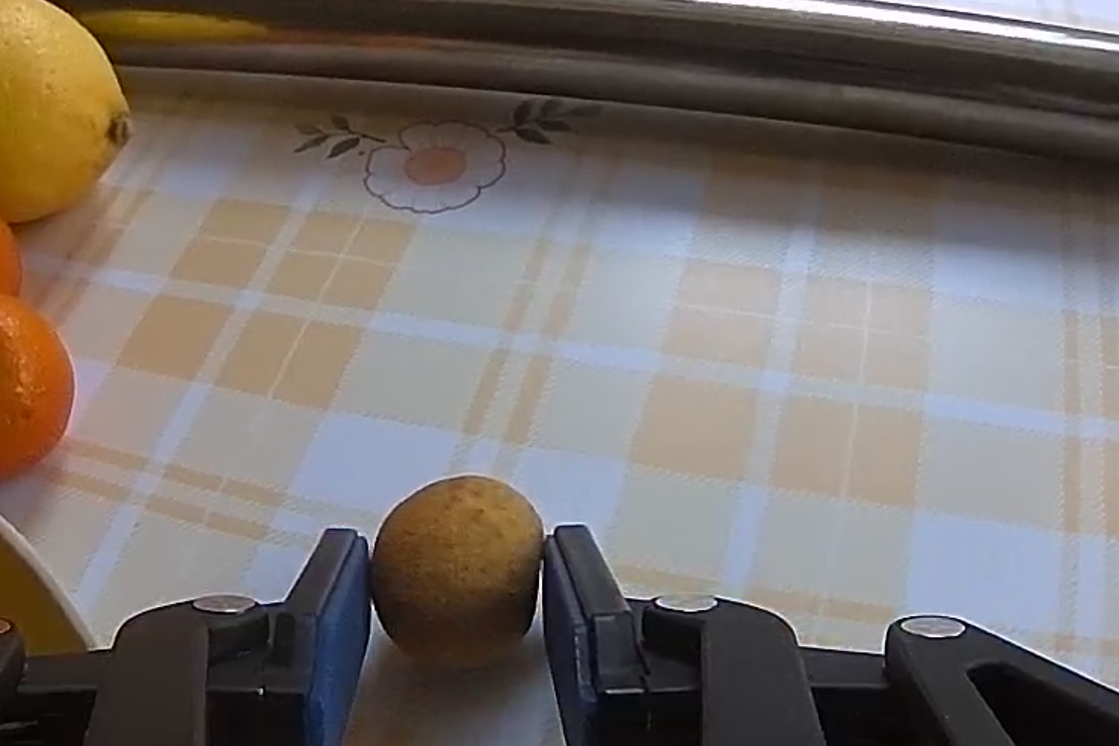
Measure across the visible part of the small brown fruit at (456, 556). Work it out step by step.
True size ≈ 2.4 cm
Opposite edges: (441, 666), (469, 474)
Size in the image = √((469 − 441)² + (666 − 474)²) = 194 px
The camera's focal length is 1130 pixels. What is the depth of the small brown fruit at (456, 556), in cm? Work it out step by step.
Depth = focal length × true size / size in the image = 1130 × 2.4 / 194 = 14.0 cm
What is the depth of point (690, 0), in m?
0.227
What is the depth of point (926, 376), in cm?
18.8
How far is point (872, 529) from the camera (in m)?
0.170
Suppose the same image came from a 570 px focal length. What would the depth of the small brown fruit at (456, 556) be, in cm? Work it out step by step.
Depth = focal length × true size / size in the image = 570 × 2.4 / 194 = 7.1 cm
